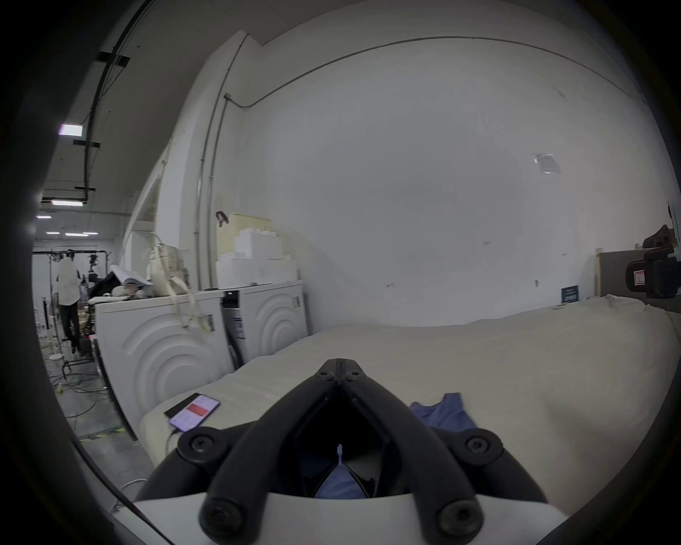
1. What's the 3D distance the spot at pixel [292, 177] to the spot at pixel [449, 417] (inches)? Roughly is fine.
about 71 inches
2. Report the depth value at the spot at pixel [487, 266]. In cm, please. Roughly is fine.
about 101 centimeters
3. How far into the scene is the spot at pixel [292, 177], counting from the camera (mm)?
about 1563 millimeters
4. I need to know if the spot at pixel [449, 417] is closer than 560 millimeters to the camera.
yes
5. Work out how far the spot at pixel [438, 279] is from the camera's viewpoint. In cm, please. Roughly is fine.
about 114 centimeters
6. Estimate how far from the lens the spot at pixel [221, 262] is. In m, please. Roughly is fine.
about 0.95 meters
